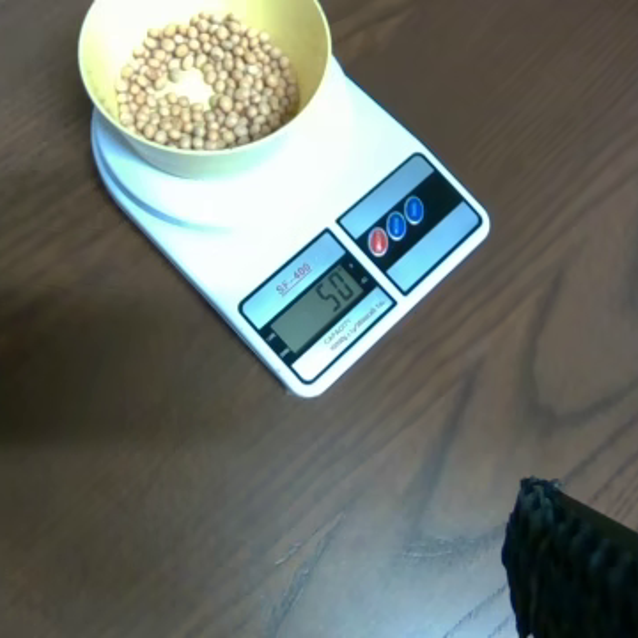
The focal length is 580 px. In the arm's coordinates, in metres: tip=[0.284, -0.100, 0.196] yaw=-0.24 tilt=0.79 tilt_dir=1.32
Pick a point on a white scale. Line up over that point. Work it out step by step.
White scale: pixel (316, 240)
Going straight down, the gripper lands at: (228, 519)
Offset right in the image: about 0.046 m
Offset up in the image: about 0.142 m
Image right, in the arm's axes = (cos(yaw), sin(yaw)) = (cos(-0.24), sin(-0.24)) = (0.971, -0.238)
Image up, in the arm's axes = (-sin(yaw), cos(yaw)) = (0.238, 0.971)
Move = offset right * image right + offset up * image up = 0.046 * (0.971, -0.238) + 0.142 * (0.238, 0.971) = (0.078, 0.127) m
New position = tip + move = (0.284, -0.100) + (0.078, 0.127) = (0.362, 0.027) m
Distance to move = sqrt(0.078^2 + 0.127^2) = 0.149 m
Lined up before moving (within 0.02 m)? 0.149 >= 0.02, so no
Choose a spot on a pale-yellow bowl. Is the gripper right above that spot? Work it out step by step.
Pale-yellow bowl: pixel (103, 43)
Going straight down, the gripper lands at: (228, 519)
Offset right in the image: about -0.064 m
Offset up in the image: about 0.222 m
Image right, in the arm's axes = (cos(yaw), sin(yaw)) = (cos(-0.24), sin(-0.24)) = (0.971, -0.238)
Image up, in the arm's axes = (-sin(yaw), cos(yaw)) = (0.238, 0.971)
Move = offset right * image right + offset up * image up = -0.064 * (0.971, -0.238) + 0.222 * (0.238, 0.971) = (-0.009, 0.231) m
New position = tip + move = (0.284, -0.100) + (-0.009, 0.231) = (0.275, 0.131) m
Distance to move = sqrt((-0.009)^2 + 0.231^2) = 0.231 m
Lined up (within 0.02 m)? 0.231 >= 0.02, so no
